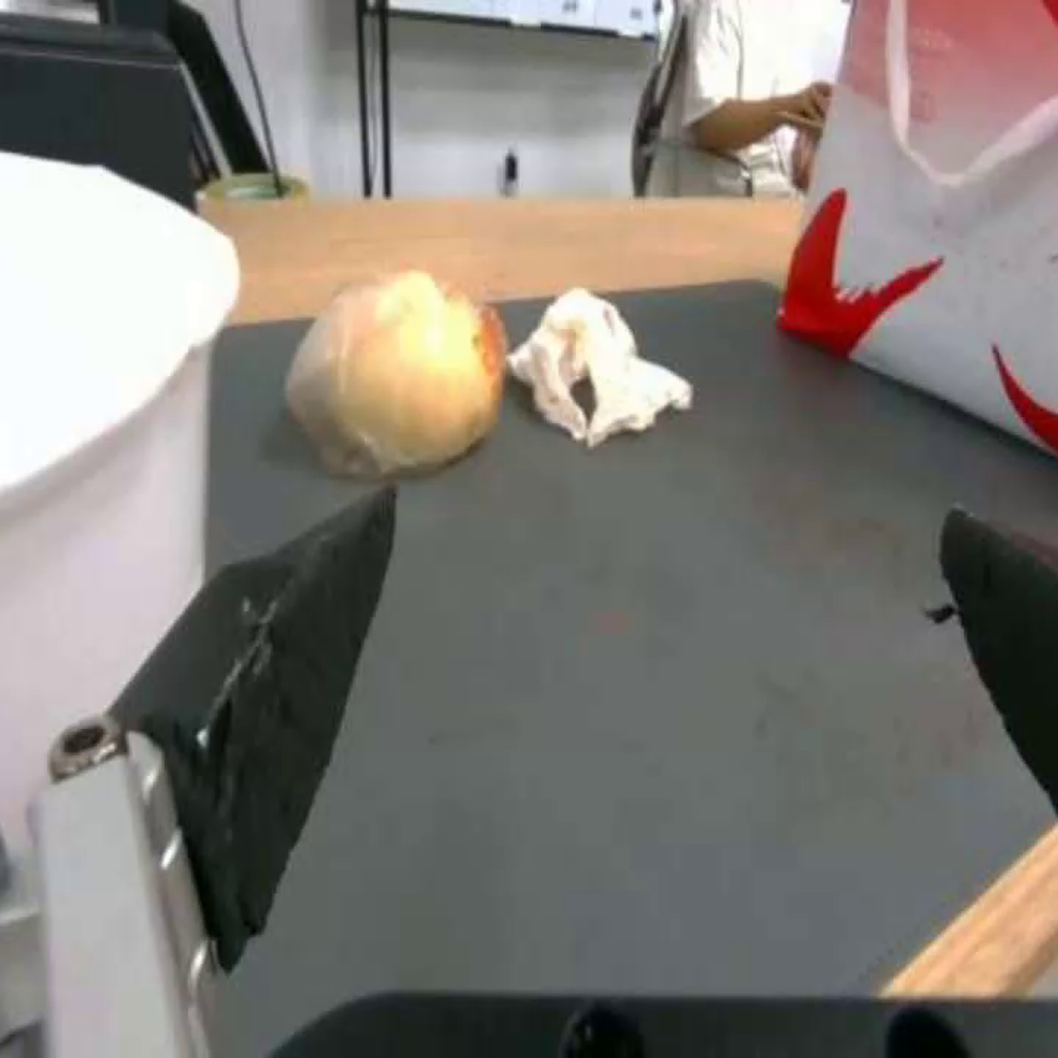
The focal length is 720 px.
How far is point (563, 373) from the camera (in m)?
0.36
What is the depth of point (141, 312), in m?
0.20
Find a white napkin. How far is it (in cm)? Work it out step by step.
Location: (584, 340)
Edges: (552, 422), (634, 342)
Span in the image = √((634 - 552)² + (422 - 342)²) = 115 px
Real span ≈ 5.6 cm
Depth = focal length · real span / span in the image = 720 · 5.6 / 115 = 35.1 cm
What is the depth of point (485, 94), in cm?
294.0
